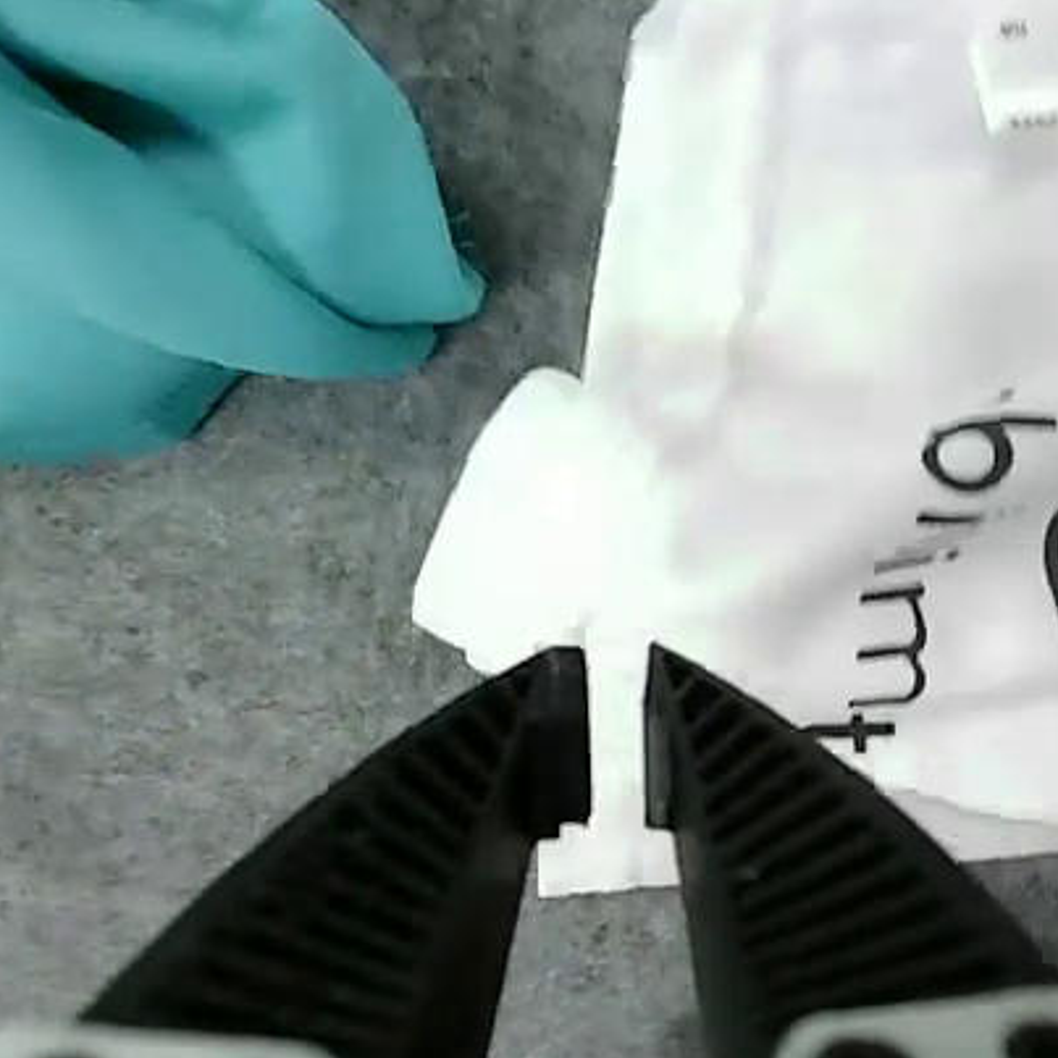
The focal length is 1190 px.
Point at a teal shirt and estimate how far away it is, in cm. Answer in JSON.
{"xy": [124, 174], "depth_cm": 17.3}
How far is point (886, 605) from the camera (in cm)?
22.5
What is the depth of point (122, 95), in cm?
18.2
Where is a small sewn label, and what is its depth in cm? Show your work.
Position in the image: (1022, 80)
Endpoints: (1012, 19), (1030, 127)
Size in pixels = sqrt((1030 - 1012)^2 + (127 - 19)^2) = 109 px
Actual size ≈ 1.9 cm
Depth = focal length * actual size / size in pixels = 1190 * 1.9 / 109 = 20.7 cm
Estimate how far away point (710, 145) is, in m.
0.21
